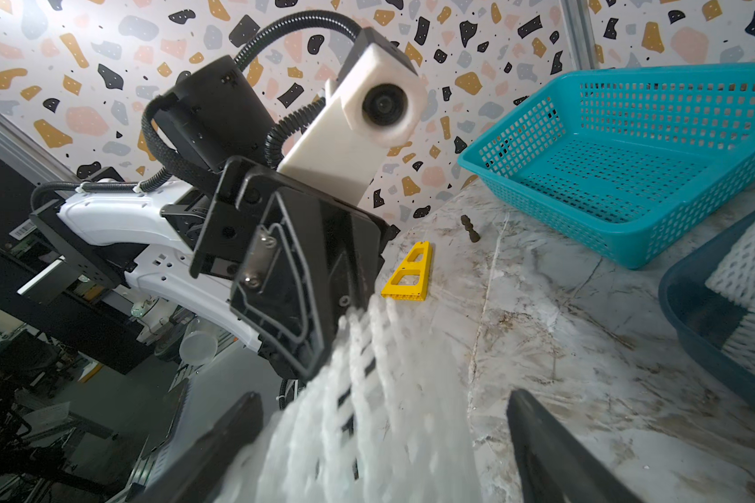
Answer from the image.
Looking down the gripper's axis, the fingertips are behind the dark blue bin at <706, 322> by 0.158 m.
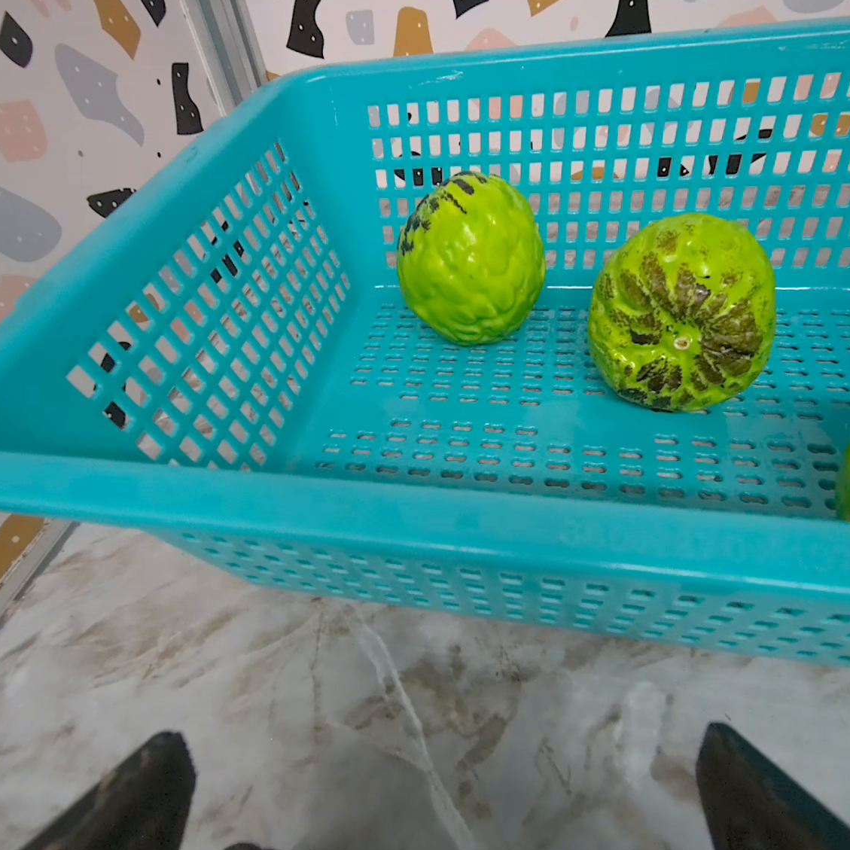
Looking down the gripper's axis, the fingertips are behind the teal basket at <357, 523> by 0.013 m.
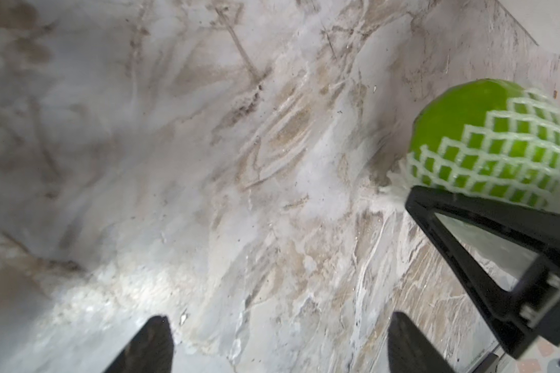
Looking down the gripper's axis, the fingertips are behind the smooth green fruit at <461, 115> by 0.096 m.
